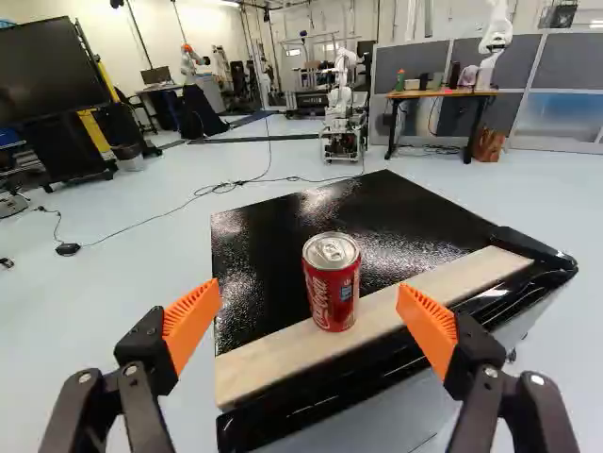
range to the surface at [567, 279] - 29 cm
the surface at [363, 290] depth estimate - 31 cm
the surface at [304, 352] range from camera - 24 cm
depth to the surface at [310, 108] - 537 cm
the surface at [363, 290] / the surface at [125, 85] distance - 740 cm
